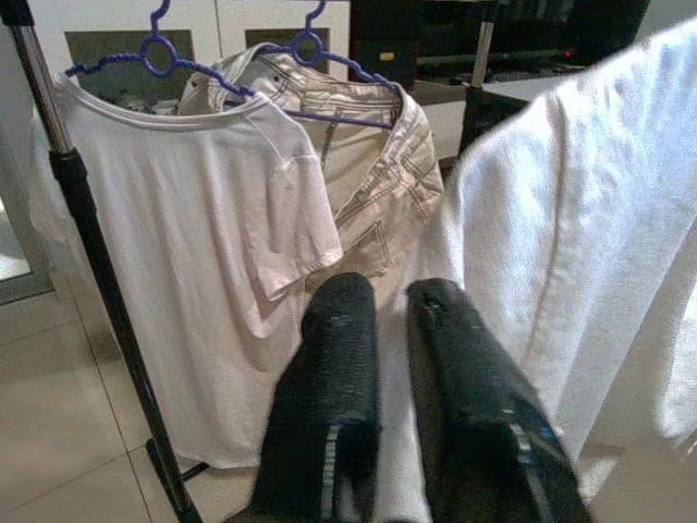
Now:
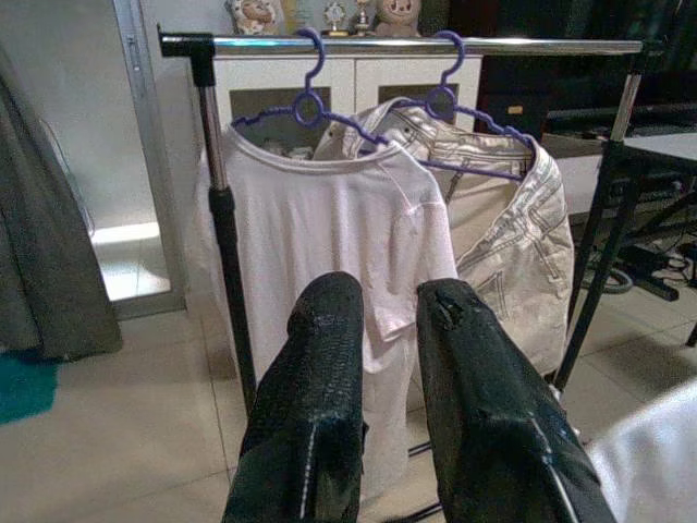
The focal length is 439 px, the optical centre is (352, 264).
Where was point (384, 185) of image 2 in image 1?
[255, 140]
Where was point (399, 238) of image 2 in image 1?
[275, 194]
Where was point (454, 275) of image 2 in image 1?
[334, 227]
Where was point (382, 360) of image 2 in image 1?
[271, 319]
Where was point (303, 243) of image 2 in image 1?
[173, 207]
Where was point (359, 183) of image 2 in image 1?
[228, 139]
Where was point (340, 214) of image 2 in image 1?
[210, 173]
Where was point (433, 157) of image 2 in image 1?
[306, 107]
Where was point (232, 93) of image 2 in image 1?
[70, 35]
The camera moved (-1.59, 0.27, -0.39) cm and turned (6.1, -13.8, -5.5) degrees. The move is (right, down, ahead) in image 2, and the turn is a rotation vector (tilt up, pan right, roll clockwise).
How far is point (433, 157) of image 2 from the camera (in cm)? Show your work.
Same point in image 1: (306, 107)
Lens distortion: small
Without the rotation = (306, 107) rotated by (-6.1, 13.8, 5.5) degrees = (425, 159)
Disparity in x = 425 − 433 = -8 px, too small to triangulate
Estimated depth ≈ 64.8 cm
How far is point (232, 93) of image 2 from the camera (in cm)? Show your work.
Same point in image 1: (70, 35)
Lens distortion: small
Without the rotation = (70, 35) rotated by (-6.1, 13.8, 5.5) degrees = (227, 94)
Disparity in x = 227 − 232 = -5 px, too small to triangulate
Estimated depth ≈ 94.6 cm
